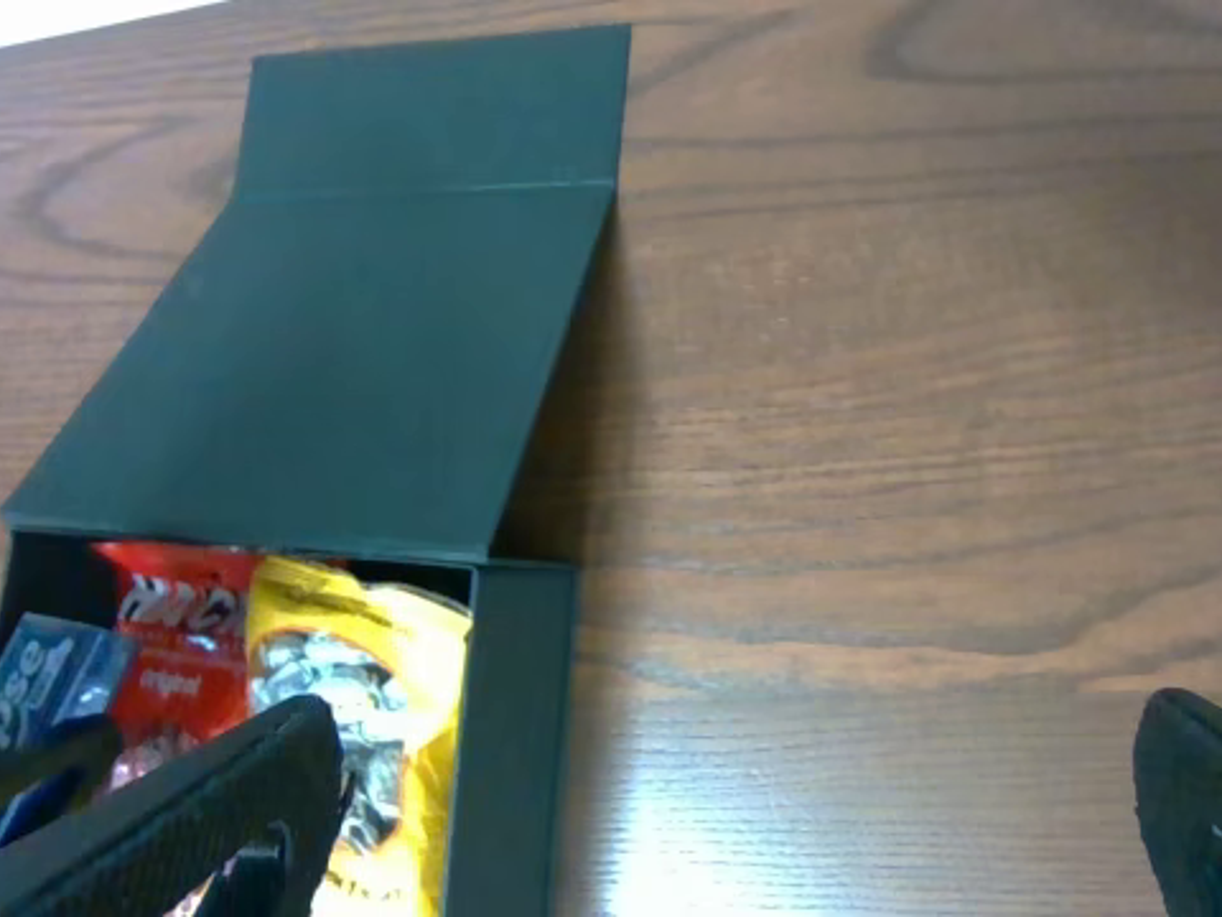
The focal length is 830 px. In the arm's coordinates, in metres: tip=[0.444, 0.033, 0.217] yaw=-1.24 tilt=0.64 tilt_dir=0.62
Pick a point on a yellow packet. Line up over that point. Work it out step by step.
Yellow packet: at (357, 645)
Going straight down, the gripper lands at: (855, 652)
Gap right in the image ≈ -0.165 m
Gap up in the image ≈ 0.004 m
Image right, in the arm's axes = (cos(yaw), sin(yaw)) = (cos(-1.24), sin(-1.24)) = (0.325, -0.946)
Image up, in the arm's axes = (-sin(yaw), cos(yaw)) = (0.946, 0.325)
Move = gap right × image right + gap up × image up = -0.165 × (0.325, -0.946) + 0.004 × (0.946, 0.325) = (-0.050, 0.157) m
Goal = tip + move = (0.444, 0.033) + (-0.050, 0.157) = (0.394, 0.190) m
Length of the move = √((-0.050)² + 0.157²) = 0.165 m
Lined up before moving (within 0.02 m)? 0.165 ≥ 0.02, so no
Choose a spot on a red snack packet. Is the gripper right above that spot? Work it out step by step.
Red snack packet: at (182, 584)
Going straight down, the gripper lands at: (855, 652)
Gap right in the image ≈ -0.273 m
Gap up in the image ≈ 0.025 m
Image right, in the arm's axes = (cos(yaw), sin(yaw)) = (cos(-1.24), sin(-1.24)) = (0.325, -0.946)
Image up, in the arm's axes = (-sin(yaw), cos(yaw)) = (0.946, 0.325)
Move = gap right × image right + gap up × image up = -0.273 × (0.325, -0.946) + 0.025 × (0.946, 0.325) = (-0.065, 0.266) m
Goal = tip + move = (0.444, 0.033) + (-0.065, 0.266) = (0.379, 0.299) m
Length of the move = √((-0.065)² + 0.266²) = 0.274 m
Lined up (within 0.02 m)? 0.274 ≥ 0.02, so no
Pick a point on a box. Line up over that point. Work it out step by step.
Box: at (306, 416)
Going straight down, the gripper lands at: (855, 652)
Gap right in the image ≈ -0.198 m
Gap up in the image ≈ 0.086 m
Image right, in the arm's axes = (cos(yaw), sin(yaw)) = (cos(-1.24), sin(-1.24)) = (0.325, -0.946)
Image up, in the arm's axes = (-sin(yaw), cos(yaw)) = (0.946, 0.325)
Move = gap right × image right + gap up × image up = -0.198 × (0.325, -0.946) + 0.086 × (0.946, 0.325) = (0.017, 0.215) m
Goal = tip + move = (0.444, 0.033) + (0.017, 0.215) = (0.461, 0.248) m
Length of the move = √(0.017² + 0.215²) = 0.216 m
Lined up before moving (within 0.02 m)? 0.216 ≥ 0.02, so no
